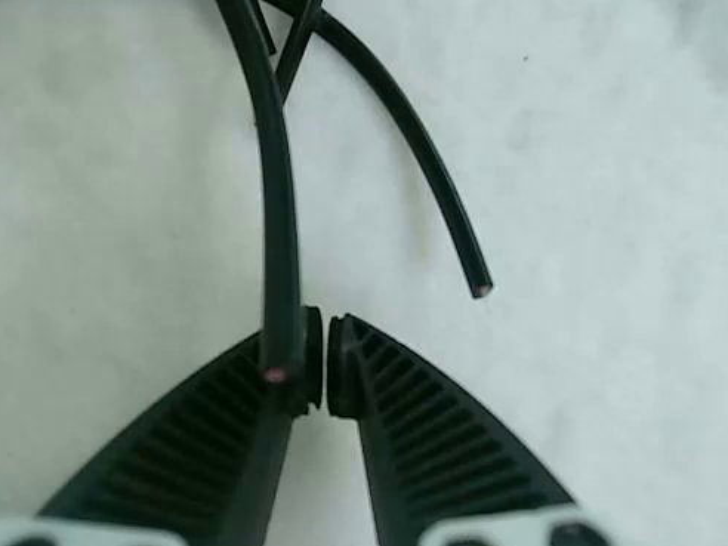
[request] distance from camera to pixel x=335, y=184?
Options: 31.6 cm | 14.9 cm
[reply] 14.9 cm
[request] Which is the more distant of pixel x=330, y=499 and pixel x=92, y=542?
Options: pixel x=92, y=542 | pixel x=330, y=499
[reply] pixel x=330, y=499
[request] If I'm looking through this camera, how far away is pixel x=148, y=122?
Options: 14.7 cm | 8.7 cm | 5.1 cm
[reply] 14.7 cm
[request] what is distance of pixel x=95, y=397 to the camera
Options: 10.1 cm | 14.5 cm
[reply] 14.5 cm
[request] So how far away from us is pixel x=40, y=153 in this picture?
Options: 27.0 cm | 49.4 cm | 8.0 cm | 14.7 cm
[reply] 14.7 cm
[request] please estimate depth for pixel x=58, y=358
Options: 3.3 cm | 7.0 cm | 14.6 cm | 1.6 cm
[reply] 14.6 cm
